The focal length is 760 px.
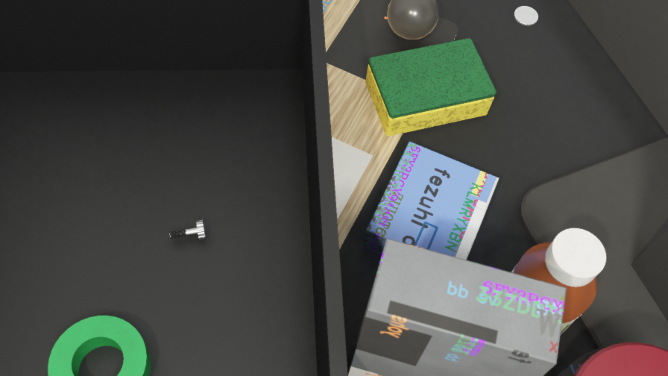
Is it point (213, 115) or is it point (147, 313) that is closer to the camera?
point (147, 313)

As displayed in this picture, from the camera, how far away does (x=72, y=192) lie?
21.76 inches

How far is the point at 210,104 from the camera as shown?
597 mm

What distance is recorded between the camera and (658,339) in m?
0.520

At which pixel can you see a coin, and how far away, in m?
(525, 16), 0.666 m

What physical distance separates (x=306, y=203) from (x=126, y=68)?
0.186 metres

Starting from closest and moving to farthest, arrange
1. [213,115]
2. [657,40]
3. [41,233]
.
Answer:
[657,40] → [41,233] → [213,115]

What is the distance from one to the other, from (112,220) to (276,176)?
12.2 cm

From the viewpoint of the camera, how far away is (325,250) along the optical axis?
1.361 ft

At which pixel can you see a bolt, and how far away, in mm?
(190, 231), 533 mm

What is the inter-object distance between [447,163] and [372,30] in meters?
0.158

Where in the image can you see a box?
(432, 204)

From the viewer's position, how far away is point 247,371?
1.631 ft

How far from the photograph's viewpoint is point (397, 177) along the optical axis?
21.53 inches

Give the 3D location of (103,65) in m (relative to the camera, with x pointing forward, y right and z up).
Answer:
(0.600, -0.183, 0.097)

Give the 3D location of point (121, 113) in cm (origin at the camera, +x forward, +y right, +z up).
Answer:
(58.8, -16.5, 5.8)

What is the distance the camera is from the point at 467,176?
0.551 metres

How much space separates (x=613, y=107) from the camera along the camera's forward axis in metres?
0.626

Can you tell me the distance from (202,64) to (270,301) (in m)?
0.205

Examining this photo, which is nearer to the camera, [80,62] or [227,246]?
[227,246]

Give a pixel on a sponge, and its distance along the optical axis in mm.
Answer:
(429, 86), 584 mm
